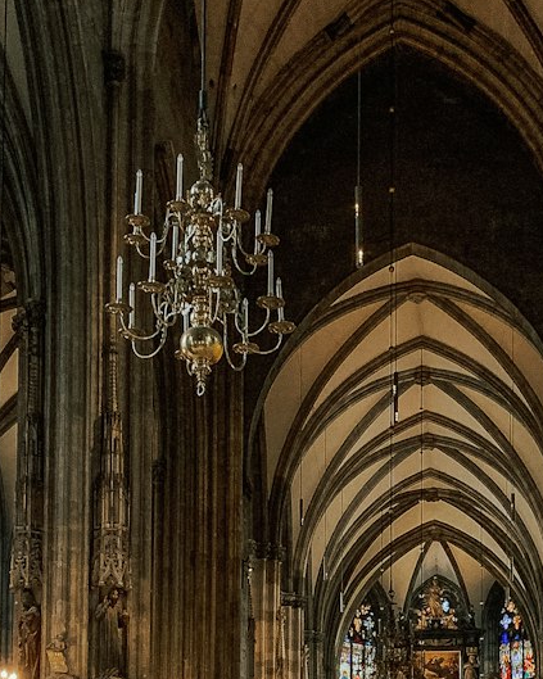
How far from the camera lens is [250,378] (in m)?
39.1

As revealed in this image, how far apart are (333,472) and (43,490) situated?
24.6 metres

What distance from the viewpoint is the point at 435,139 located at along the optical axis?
38.3 meters

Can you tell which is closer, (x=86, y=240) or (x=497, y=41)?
(x=86, y=240)

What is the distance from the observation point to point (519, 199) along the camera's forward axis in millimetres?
38049

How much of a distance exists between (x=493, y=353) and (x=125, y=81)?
56.8ft

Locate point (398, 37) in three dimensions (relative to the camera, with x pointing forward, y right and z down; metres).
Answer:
(37.01, 2.32, -5.52)

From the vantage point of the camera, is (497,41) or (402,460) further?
(402,460)

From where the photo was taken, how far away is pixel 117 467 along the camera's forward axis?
2668 cm

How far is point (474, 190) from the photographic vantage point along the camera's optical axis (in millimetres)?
38156

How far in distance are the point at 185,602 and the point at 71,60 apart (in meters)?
11.2

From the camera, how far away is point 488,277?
38.0 meters

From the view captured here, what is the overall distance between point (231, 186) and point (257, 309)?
267cm

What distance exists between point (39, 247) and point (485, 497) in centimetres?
3076

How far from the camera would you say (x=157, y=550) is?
108 ft

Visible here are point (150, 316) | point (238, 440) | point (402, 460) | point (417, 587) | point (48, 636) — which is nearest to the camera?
point (48, 636)

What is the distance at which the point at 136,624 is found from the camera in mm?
26782

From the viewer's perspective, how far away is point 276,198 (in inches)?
1471

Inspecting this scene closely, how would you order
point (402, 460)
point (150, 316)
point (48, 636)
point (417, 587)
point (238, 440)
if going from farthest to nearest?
1. point (417, 587)
2. point (402, 460)
3. point (238, 440)
4. point (150, 316)
5. point (48, 636)

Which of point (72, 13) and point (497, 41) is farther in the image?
point (497, 41)

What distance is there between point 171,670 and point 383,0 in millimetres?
12378

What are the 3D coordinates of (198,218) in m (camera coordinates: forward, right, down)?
(15.84, -0.57, -0.94)

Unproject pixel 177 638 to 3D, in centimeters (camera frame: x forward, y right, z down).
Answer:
(3314, -152, 487)
